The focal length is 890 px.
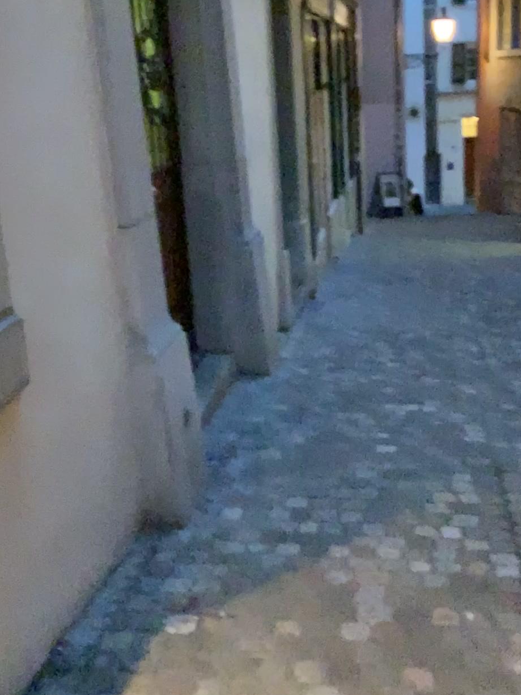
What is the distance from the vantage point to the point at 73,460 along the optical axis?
2.65 m

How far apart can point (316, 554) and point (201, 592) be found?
434mm

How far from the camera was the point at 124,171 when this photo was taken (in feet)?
9.97

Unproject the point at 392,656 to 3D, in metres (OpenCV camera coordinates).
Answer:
(0.35, 0.81, 2.41)

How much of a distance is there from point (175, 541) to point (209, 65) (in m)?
2.65

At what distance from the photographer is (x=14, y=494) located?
87.6 inches

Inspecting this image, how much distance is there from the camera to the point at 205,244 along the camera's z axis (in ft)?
16.2

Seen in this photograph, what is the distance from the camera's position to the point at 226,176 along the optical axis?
190 inches

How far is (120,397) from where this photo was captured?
3.07 meters

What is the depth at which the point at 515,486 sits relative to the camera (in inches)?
139

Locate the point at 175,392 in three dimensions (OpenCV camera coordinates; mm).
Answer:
(-312, 165, 3333)

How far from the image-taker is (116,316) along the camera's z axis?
304 cm

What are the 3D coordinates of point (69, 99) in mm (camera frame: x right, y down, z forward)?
(-560, -726, 2599)

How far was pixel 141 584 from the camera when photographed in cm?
284
